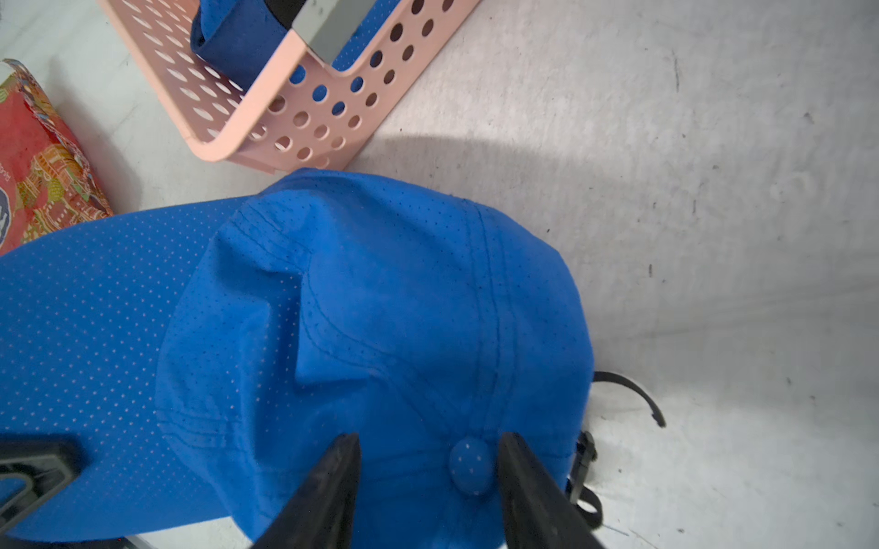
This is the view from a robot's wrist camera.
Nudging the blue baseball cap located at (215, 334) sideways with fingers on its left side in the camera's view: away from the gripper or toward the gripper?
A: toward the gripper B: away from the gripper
A
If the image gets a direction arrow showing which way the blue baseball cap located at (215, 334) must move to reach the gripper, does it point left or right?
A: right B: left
A
